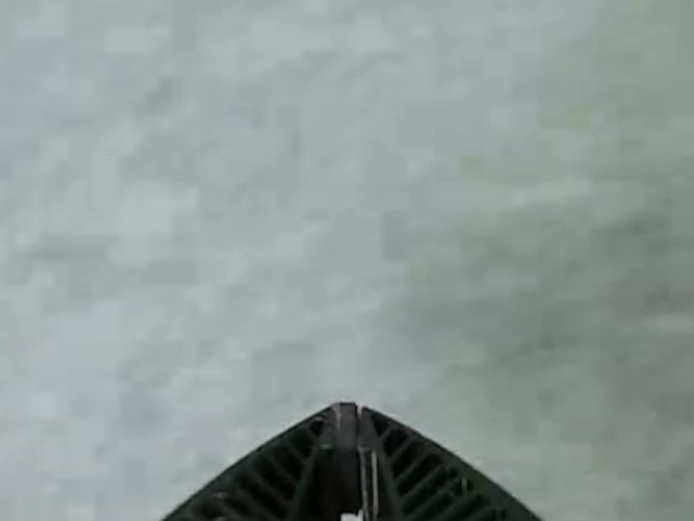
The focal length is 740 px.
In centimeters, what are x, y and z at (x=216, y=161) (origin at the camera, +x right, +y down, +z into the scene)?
(-3.3, -2.5, 19.6)

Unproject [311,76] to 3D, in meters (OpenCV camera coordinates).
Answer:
(-0.009, -0.048, 0.200)

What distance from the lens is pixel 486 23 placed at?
20.0 cm

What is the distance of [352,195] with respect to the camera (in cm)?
19.2

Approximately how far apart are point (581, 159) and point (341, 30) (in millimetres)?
72

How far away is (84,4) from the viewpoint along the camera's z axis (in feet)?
0.68

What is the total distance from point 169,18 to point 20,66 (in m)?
0.04

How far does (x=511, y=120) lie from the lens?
194mm

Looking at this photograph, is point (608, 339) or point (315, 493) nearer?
point (315, 493)

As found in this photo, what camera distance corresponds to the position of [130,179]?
19.9 cm

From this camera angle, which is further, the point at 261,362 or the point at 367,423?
the point at 261,362

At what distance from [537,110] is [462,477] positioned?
119 millimetres

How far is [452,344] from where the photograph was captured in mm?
186

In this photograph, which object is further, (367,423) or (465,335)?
(465,335)

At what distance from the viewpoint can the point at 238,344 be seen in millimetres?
188

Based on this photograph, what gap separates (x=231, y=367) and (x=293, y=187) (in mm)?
48

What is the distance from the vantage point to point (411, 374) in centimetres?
18.6

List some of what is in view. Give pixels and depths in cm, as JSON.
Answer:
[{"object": "grey table", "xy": [572, 166], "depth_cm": 19.2}]
